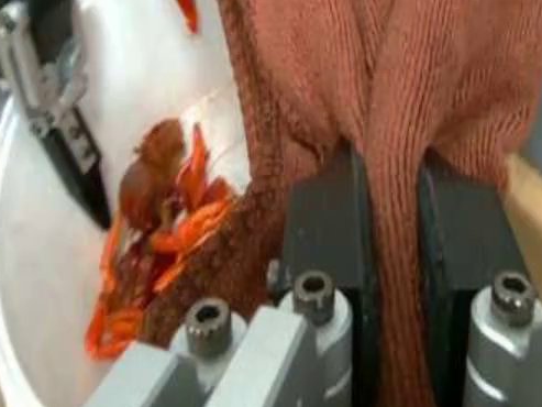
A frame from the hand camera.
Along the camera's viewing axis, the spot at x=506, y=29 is 0.14 meters out.
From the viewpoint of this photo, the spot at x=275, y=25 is 0.14 meters away.
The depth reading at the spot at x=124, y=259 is 0.34 meters.
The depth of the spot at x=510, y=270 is 0.09 meters.
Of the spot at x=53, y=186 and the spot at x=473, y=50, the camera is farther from the spot at x=53, y=186.
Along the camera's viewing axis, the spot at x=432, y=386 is 0.10 meters out.
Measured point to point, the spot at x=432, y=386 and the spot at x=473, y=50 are 0.07 meters apart.
